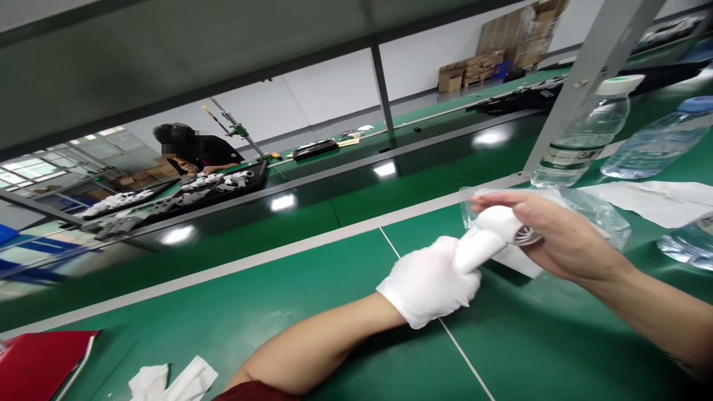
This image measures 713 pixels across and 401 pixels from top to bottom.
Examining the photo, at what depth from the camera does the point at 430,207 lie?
40.7 cm

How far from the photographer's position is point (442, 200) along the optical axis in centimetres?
42.1

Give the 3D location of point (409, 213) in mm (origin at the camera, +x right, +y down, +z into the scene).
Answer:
(135, 39, 408)

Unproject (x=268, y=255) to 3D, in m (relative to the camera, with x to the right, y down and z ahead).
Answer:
(-0.183, 0.160, 0.386)

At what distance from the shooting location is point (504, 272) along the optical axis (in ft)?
0.844

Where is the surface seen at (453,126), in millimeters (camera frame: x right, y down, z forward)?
(563, -538, 958)

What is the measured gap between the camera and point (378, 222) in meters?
0.410

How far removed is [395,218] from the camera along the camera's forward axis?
15.94 inches

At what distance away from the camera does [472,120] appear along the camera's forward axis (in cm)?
99.2

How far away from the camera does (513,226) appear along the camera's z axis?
167 mm

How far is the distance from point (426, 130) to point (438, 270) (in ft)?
3.513

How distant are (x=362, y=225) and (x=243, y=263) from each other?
283 mm

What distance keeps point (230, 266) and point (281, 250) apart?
0.113 metres

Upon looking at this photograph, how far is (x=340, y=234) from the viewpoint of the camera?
15.60 inches

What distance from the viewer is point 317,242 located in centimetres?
38.7
